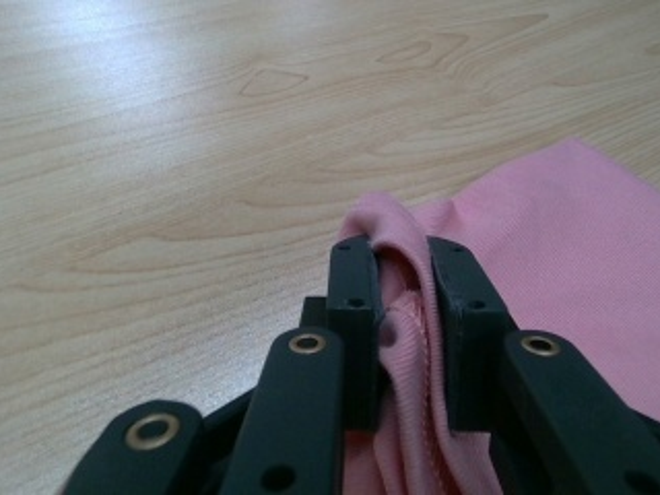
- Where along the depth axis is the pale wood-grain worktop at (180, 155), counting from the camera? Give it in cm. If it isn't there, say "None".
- It's about 15.7 cm away.
